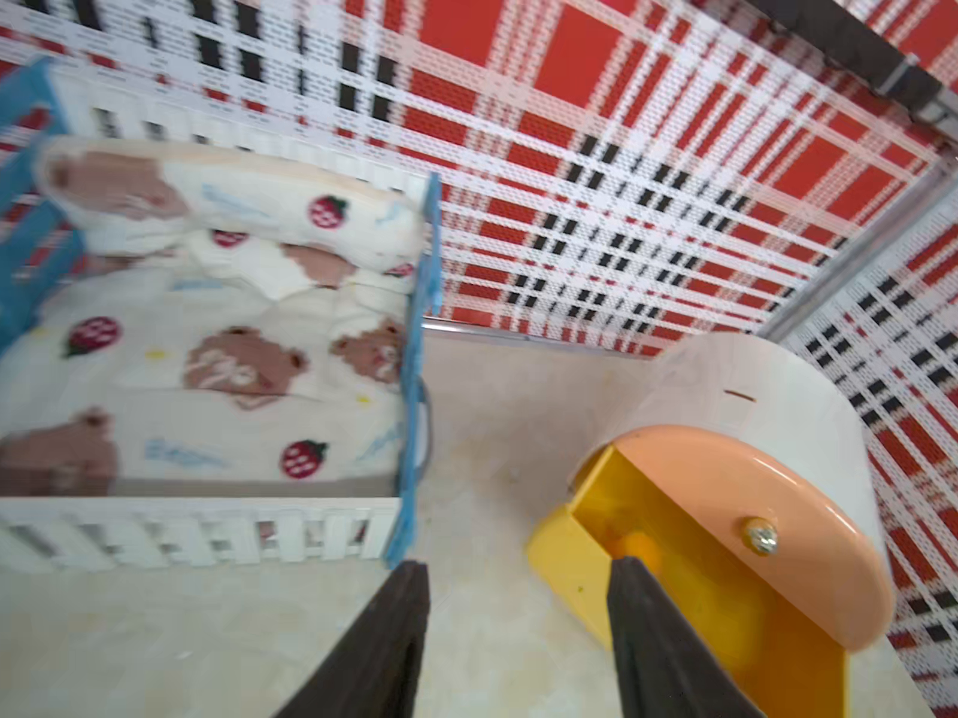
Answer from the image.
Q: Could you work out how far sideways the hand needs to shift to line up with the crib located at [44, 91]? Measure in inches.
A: left 13.2 inches
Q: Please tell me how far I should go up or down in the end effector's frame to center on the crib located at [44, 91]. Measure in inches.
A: up 4.5 inches
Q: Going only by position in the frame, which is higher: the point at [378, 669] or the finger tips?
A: the finger tips
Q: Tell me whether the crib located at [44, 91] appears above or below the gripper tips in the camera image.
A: above
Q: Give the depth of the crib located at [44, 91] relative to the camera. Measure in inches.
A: 11.3 inches
